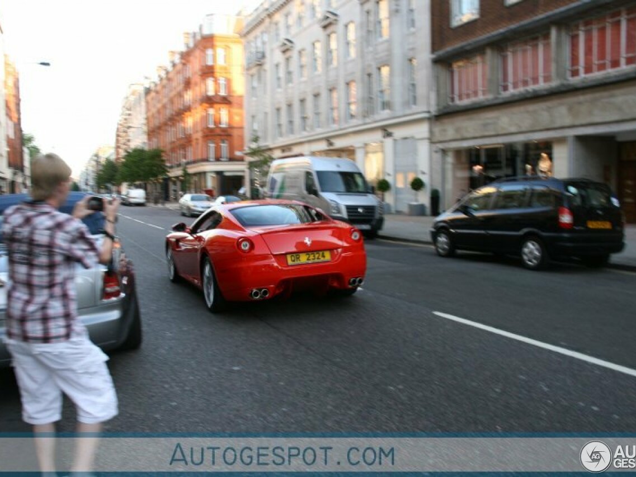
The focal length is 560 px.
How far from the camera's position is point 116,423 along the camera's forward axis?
3.57m

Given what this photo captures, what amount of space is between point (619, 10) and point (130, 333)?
747 inches

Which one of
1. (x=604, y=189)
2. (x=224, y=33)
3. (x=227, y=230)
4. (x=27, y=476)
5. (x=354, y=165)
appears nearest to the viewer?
(x=27, y=476)

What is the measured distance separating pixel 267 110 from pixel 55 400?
43864 millimetres

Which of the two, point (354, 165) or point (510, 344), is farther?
point (354, 165)

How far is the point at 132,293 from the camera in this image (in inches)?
188

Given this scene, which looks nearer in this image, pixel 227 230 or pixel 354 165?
pixel 227 230

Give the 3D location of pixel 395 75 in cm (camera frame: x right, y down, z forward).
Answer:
(389, -821, 2849)

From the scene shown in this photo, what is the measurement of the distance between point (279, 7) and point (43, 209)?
140 ft

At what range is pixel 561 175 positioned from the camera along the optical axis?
19934mm

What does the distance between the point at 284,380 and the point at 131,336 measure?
5.17ft

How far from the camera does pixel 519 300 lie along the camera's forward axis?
7.43m

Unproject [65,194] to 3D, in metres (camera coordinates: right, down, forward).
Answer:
(-1.20, -0.21, 2.64)

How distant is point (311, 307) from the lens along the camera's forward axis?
695cm

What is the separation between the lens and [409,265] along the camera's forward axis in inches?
431

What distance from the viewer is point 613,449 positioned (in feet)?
10.4

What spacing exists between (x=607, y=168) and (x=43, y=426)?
20.9 metres

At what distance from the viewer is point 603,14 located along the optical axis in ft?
60.6

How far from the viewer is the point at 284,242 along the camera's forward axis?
6.32 m

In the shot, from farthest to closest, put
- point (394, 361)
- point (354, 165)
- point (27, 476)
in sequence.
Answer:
1. point (354, 165)
2. point (394, 361)
3. point (27, 476)

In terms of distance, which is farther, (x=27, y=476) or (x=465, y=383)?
(x=465, y=383)

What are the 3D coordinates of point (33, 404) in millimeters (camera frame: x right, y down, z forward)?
(-1387, 808, 2713)

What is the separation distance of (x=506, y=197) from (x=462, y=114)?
46.3 ft
